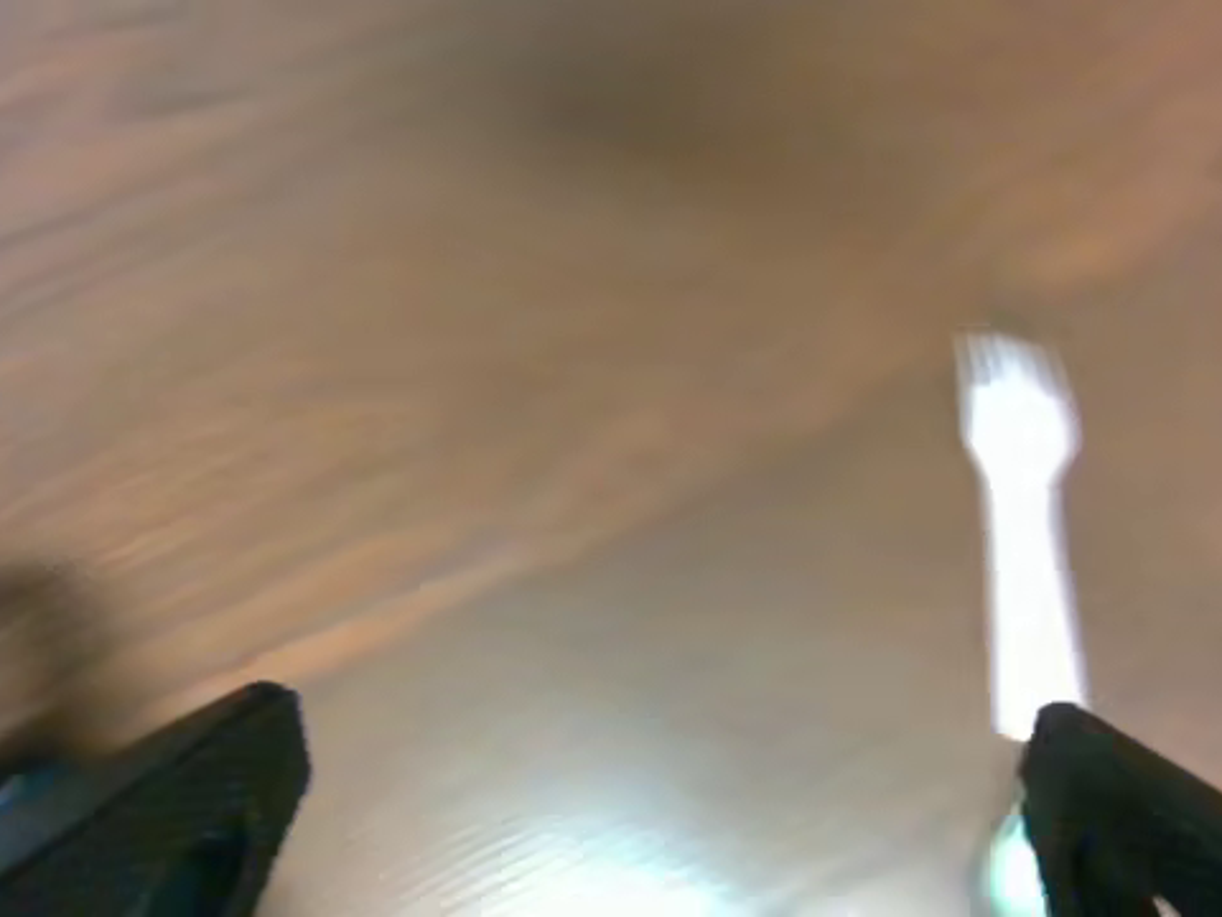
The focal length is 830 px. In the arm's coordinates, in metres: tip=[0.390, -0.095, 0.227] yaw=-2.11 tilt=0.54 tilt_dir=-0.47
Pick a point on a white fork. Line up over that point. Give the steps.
White fork: pixel (1017, 411)
Going straight down, the gripper lands at: (684, 607)
Gap right in the image ≈ 0.132 m
Gap up in the image ≈ 0.079 m
Image right, in the arm's axes = (cos(yaw), sin(yaw)) = (cos(-2.11), sin(-2.11)) = (-0.513, -0.858)
Image up, in the arm's axes = (-sin(yaw), cos(yaw)) = (0.858, -0.513)
Move = gap right * image right + gap up * image up = 0.132 * (-0.513, -0.858) + 0.079 * (0.858, -0.513) = (0.000, -0.154) m
New position = tip + move = (0.390, -0.095) + (0.000, -0.154) = (0.390, -0.249) m
Length of the move = sqrt(0.000^2 + (-0.154)^2) = 0.154 m
Lined up to begin with (within 0.02 m)? 0.154 >= 0.02, so no
